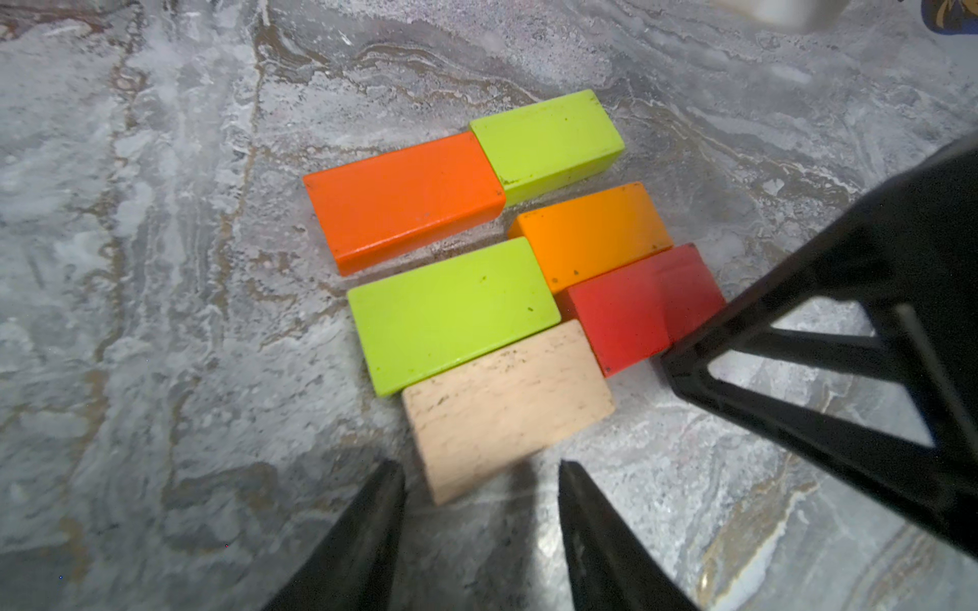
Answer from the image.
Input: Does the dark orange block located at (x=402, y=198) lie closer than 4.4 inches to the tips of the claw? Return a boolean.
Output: true
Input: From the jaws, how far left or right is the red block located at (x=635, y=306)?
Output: right by 1.9 inches
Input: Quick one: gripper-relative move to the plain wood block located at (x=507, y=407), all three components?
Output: right by 0.3 inches, up by 0.8 inches, forward by 0.2 inches
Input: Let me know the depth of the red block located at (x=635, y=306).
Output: 4.2 inches
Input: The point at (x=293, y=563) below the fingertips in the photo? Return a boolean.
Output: true
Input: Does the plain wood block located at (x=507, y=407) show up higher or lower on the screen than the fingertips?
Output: higher
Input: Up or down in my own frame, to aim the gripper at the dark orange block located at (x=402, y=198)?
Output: up
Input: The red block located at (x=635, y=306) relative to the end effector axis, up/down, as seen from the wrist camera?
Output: up by 1.4 inches
